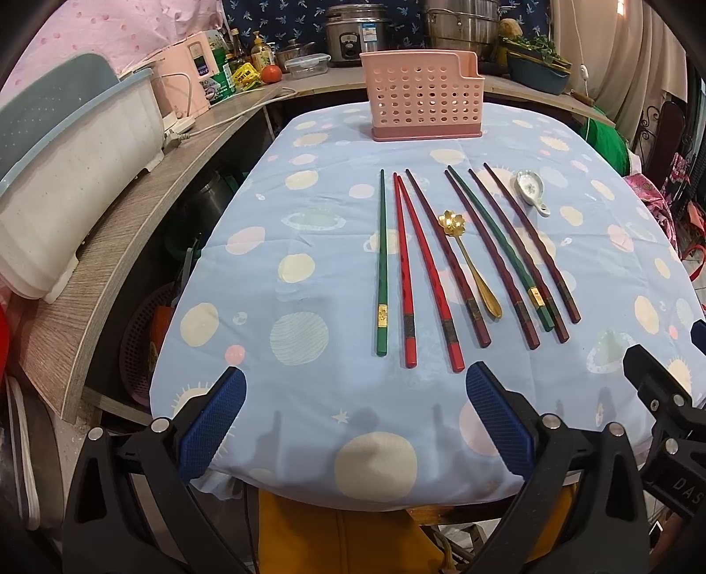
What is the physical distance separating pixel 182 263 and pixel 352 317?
0.49m

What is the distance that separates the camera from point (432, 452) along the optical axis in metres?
0.14

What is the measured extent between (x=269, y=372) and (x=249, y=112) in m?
0.49

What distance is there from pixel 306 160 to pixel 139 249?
26.5cm

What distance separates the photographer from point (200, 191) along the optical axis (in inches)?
19.84

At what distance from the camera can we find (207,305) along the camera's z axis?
0.774 ft

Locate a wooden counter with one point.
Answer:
(110, 247)

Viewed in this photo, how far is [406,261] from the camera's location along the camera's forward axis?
230 millimetres

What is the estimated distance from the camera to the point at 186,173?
0.29 m

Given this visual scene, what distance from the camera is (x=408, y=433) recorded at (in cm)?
15.3

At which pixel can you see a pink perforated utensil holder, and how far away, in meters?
(421, 94), 0.316 meters

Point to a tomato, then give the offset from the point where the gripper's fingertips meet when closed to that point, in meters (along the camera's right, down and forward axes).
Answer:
(271, 73), offset (-0.284, -0.764, 0.559)

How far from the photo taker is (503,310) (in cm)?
19.1

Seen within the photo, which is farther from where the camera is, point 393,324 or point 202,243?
point 202,243

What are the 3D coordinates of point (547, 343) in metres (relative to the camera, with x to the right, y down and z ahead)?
(0.149, 0.044, 0.167)

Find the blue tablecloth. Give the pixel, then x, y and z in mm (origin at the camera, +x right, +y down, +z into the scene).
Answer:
[308,247], at (-44, -38, 260)

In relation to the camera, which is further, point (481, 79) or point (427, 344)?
point (481, 79)

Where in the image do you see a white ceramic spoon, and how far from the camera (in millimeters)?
[531, 190], 269 millimeters

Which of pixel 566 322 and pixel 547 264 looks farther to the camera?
pixel 547 264

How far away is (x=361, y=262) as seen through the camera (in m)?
0.24

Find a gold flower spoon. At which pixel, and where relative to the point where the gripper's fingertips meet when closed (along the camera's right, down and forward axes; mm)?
[472, 264], offset (104, -54, 91)

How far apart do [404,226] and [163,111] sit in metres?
0.68

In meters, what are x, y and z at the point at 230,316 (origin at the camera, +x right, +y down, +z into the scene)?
(-0.111, 0.027, 0.224)
